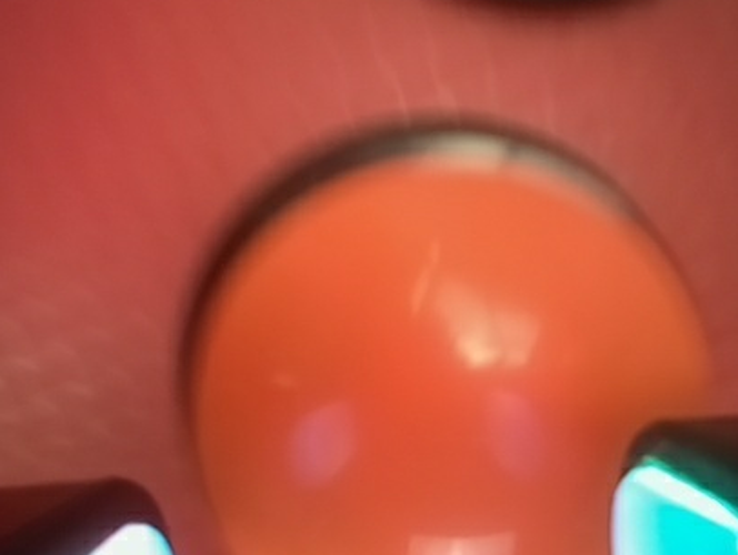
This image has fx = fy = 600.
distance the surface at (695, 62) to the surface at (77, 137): 11.5 cm
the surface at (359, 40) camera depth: 10.8 cm
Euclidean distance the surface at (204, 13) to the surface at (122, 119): 2.4 cm
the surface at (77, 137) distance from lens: 11.0 cm
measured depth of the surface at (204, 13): 10.8 cm
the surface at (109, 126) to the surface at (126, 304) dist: 3.2 cm
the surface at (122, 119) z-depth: 11.0 cm
